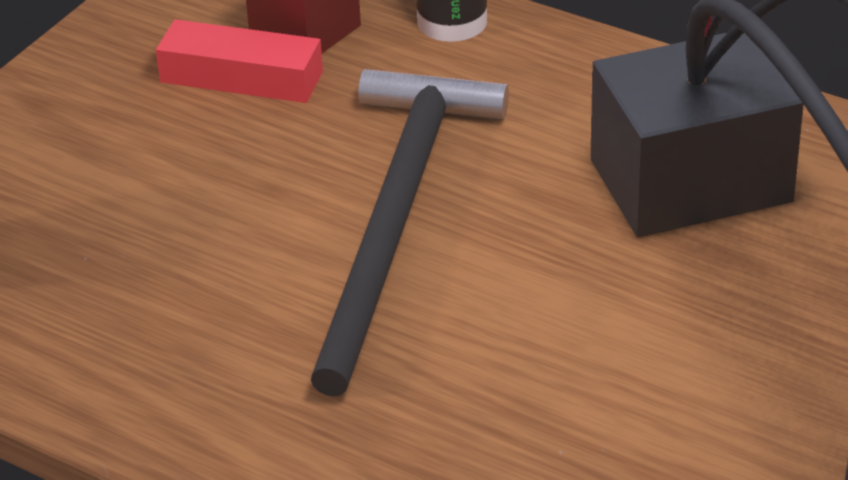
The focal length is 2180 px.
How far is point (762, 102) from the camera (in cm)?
149.2
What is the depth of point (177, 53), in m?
1.664
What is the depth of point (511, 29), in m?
1.727
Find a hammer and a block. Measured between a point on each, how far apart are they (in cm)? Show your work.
Hammer: pixel (394, 201), depth ~ 152.9 cm
Block: pixel (240, 61), depth ~ 165.2 cm
Offset in the image plane ~ 16.0 cm
Depth offset = 165.2 - 152.9 = 12.3 cm
Straight-line distance = sqrt(offset in the image plane**2 + depth offset**2) = sqrt(16.0**2 + 12.3**2) = 20.2 cm
